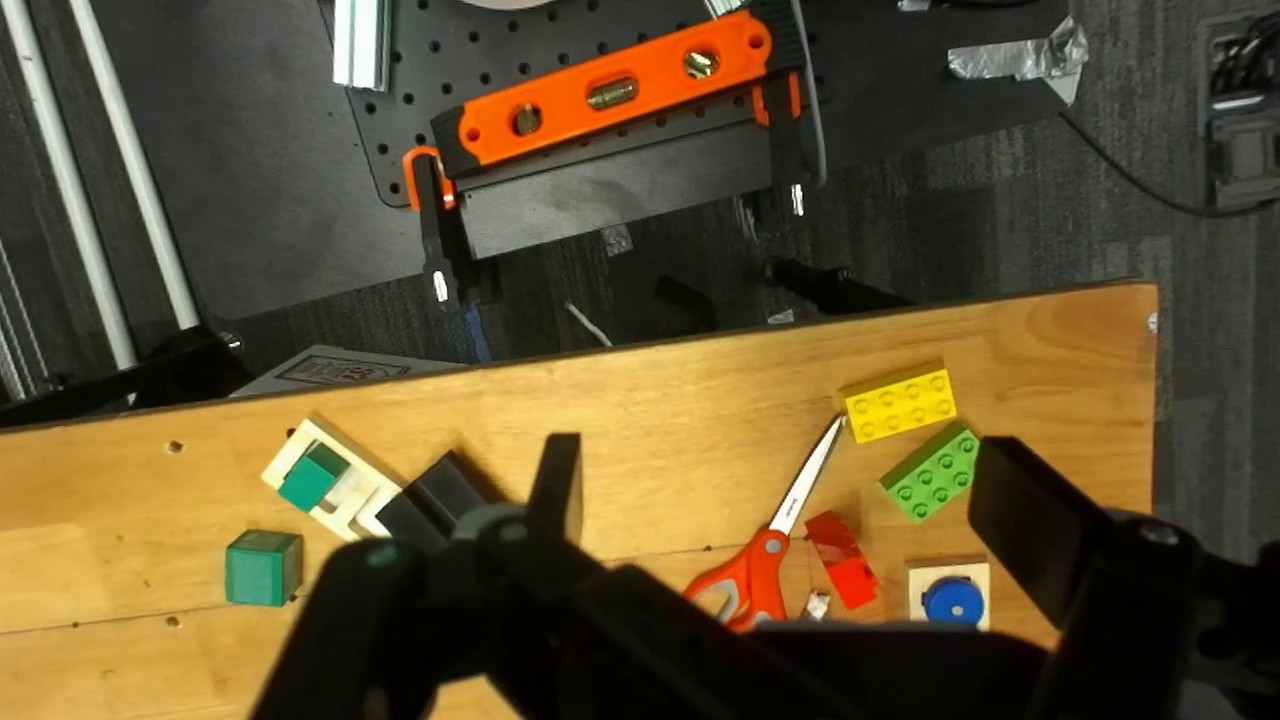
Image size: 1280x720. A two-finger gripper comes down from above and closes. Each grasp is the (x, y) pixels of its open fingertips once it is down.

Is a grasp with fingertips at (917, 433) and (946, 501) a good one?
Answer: Yes

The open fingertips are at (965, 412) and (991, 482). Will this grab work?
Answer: No

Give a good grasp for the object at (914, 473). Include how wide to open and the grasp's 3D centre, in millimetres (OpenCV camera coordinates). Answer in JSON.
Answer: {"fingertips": [[906, 439], [956, 496]], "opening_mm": 54, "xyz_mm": [187, 68, 479]}

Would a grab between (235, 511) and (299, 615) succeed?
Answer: Yes

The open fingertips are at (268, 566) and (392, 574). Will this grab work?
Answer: No

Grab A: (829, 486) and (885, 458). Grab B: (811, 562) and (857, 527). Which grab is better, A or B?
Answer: B

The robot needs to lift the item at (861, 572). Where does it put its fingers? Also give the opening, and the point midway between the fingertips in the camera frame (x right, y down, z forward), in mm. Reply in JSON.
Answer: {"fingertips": [[811, 573], [874, 540]], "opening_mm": 45, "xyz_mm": [125, 122, 464]}

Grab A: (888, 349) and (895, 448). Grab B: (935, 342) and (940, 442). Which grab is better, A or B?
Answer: A

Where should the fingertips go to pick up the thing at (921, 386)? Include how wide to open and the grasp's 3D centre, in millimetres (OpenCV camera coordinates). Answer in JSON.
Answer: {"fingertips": [[884, 360], [903, 437]], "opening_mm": 54, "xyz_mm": [159, 22, 468]}

